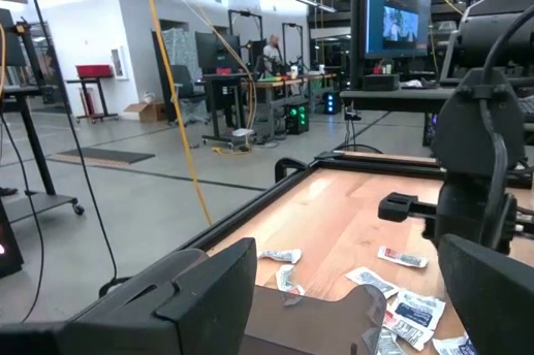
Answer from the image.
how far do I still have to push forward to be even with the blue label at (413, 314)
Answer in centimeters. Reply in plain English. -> It's 17.5 cm.
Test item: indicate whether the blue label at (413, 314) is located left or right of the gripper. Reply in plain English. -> Easy: right.
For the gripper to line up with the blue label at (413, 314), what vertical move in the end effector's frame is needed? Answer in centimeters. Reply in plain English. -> Nudge it 17.6 cm down.
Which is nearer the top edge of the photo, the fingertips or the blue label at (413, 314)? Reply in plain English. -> The fingertips are nearer the top of the photo than the blue label at (413, 314).
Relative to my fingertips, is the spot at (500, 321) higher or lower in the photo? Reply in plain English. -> The spot at (500, 321) is lower in the photo.
